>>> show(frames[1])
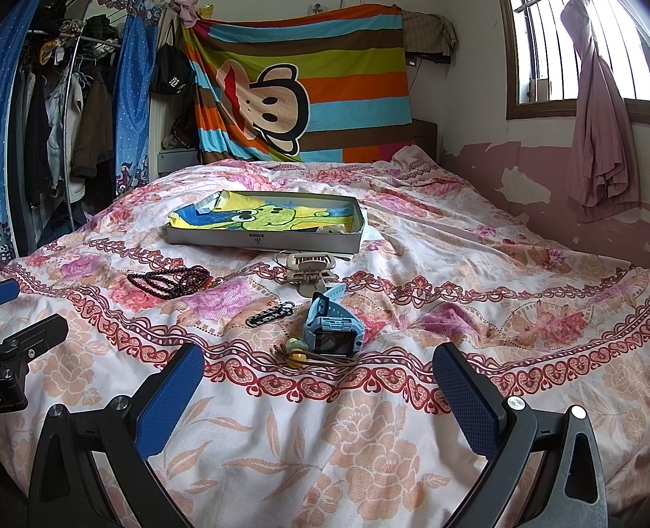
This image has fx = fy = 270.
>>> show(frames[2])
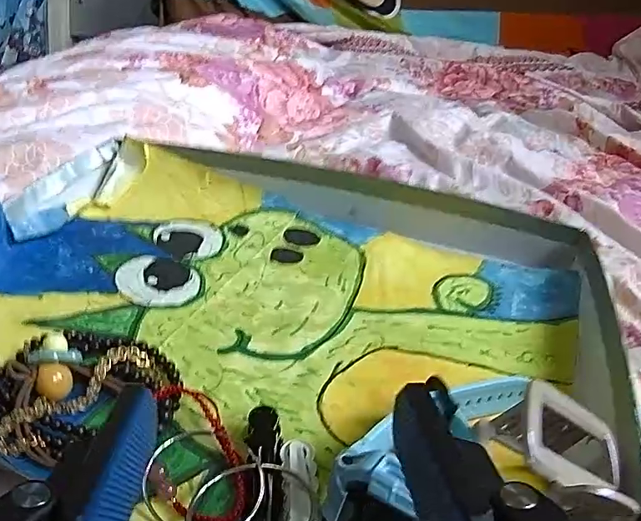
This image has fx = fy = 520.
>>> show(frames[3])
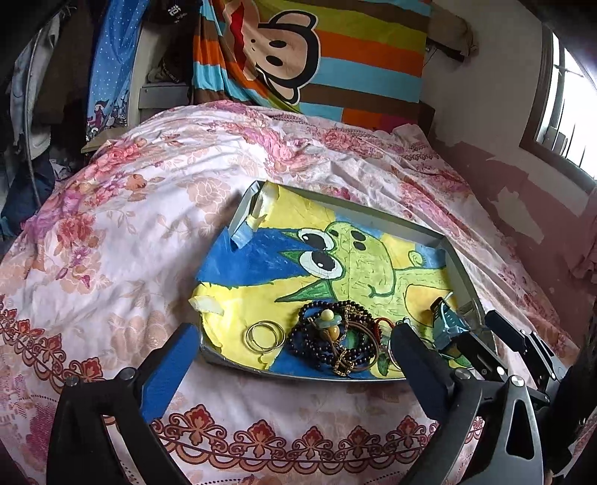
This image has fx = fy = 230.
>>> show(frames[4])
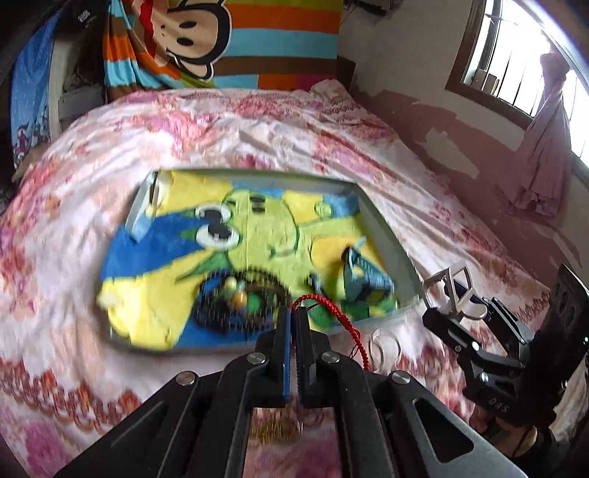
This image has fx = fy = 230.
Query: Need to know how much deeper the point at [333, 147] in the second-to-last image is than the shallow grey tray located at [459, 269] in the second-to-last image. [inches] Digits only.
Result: 21.3
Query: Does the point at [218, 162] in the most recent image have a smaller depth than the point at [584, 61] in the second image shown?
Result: yes
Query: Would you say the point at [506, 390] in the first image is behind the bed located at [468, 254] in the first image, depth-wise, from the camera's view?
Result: no
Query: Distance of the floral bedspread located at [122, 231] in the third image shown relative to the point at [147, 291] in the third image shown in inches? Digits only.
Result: 3.6
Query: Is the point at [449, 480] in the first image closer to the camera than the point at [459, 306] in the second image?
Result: yes
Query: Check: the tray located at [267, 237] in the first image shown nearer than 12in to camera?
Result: no
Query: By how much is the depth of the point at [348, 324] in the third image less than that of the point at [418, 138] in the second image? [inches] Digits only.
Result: 14.1
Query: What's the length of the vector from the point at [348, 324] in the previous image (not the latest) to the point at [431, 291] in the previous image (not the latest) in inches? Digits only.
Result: 6.5
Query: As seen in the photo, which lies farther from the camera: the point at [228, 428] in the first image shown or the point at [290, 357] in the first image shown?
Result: point at [290, 357] in the first image shown
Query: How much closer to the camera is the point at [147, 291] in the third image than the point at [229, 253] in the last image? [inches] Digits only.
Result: 3.0
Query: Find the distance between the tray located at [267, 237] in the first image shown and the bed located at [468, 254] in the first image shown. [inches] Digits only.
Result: 14.0
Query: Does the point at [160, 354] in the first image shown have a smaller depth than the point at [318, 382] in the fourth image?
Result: no
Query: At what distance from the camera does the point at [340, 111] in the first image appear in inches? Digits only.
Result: 64.0
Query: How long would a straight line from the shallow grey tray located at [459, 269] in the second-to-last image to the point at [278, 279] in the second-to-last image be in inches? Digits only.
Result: 11.8
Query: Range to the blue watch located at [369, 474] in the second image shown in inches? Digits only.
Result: 5.6
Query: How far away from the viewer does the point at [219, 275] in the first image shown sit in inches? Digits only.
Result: 15.6
